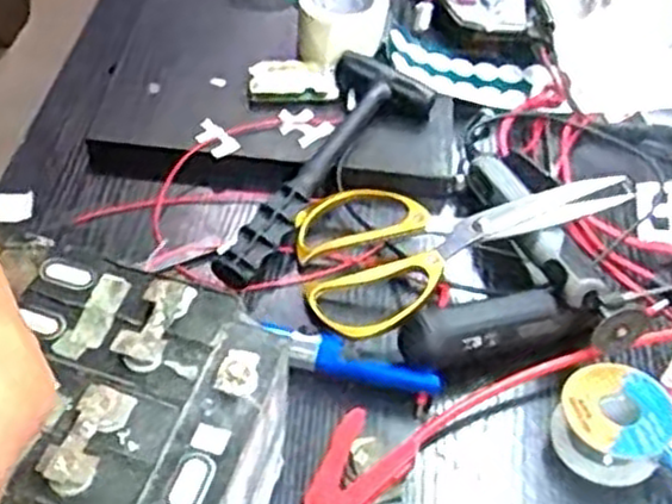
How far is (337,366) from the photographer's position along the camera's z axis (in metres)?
0.446

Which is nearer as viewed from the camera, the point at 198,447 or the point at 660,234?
the point at 198,447

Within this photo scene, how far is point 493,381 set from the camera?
46.5cm

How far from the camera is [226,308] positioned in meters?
0.355

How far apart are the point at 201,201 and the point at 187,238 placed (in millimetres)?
27

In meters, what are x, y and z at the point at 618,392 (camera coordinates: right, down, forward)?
(0.139, 0.070, 0.435)

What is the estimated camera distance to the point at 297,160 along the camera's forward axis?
1.855 feet

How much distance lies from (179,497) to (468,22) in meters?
0.460

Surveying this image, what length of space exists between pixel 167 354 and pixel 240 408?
3.8cm

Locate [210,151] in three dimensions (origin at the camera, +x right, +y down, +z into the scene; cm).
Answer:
(-8.3, -6.5, 56.4)

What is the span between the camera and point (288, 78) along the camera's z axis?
60.2 cm

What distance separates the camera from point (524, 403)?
1.501 ft

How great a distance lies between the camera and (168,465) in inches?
11.97

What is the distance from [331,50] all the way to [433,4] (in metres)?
0.113

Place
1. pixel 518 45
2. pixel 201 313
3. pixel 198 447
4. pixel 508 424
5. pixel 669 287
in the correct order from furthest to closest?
pixel 518 45, pixel 669 287, pixel 508 424, pixel 201 313, pixel 198 447

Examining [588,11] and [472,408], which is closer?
[472,408]

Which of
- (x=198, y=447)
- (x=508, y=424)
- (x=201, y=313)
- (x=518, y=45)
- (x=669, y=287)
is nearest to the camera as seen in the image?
(x=198, y=447)

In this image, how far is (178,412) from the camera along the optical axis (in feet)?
1.055

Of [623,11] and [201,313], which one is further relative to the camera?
[623,11]

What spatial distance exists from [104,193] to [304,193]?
0.434 ft

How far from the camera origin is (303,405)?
0.438 m

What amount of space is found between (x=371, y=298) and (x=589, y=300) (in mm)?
122

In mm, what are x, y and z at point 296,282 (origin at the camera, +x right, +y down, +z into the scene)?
(-24, 18, 499)
